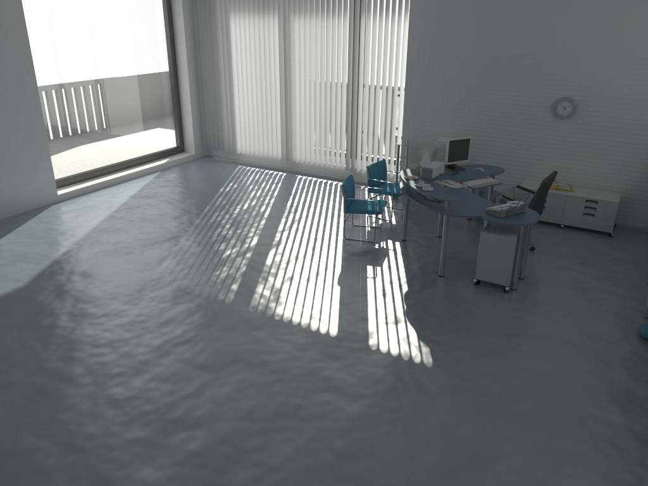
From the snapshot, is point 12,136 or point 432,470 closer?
point 432,470

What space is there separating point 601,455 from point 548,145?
500 cm

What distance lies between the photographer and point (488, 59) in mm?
7699

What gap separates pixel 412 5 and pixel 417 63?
2.61ft

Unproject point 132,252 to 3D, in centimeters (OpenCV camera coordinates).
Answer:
(-229, 11, 670)

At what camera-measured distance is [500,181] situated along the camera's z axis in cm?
817

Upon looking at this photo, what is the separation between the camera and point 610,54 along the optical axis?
22.8 ft

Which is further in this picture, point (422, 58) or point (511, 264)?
point (422, 58)

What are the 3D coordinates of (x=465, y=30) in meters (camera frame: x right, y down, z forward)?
(1.95, -2.92, 7.72)

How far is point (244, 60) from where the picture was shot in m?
9.85

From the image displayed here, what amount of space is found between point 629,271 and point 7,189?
7.96 m

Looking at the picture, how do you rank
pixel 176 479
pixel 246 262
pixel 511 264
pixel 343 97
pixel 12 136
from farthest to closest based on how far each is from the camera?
1. pixel 343 97
2. pixel 12 136
3. pixel 246 262
4. pixel 511 264
5. pixel 176 479

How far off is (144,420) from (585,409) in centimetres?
319

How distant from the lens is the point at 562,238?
23.6 ft

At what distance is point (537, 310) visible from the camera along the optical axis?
546 centimetres

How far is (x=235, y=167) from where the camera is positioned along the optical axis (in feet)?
33.7

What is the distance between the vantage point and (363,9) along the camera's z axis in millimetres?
8456

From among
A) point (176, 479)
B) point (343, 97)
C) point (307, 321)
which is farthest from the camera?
point (343, 97)

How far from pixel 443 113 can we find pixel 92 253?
519cm

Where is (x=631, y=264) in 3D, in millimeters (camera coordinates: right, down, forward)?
(3530, 251, 6448)

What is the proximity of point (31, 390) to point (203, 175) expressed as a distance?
5.94m

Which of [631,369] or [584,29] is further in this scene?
[584,29]

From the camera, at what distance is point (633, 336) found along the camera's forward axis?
504 centimetres
